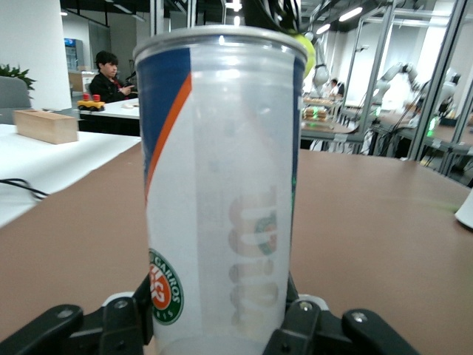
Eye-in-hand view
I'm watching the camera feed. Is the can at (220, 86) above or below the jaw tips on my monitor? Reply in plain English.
In the frame, the can at (220, 86) is above the jaw tips.
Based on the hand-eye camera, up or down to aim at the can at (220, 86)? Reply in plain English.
Needs to go up.
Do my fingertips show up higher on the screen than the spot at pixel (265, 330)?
Yes.
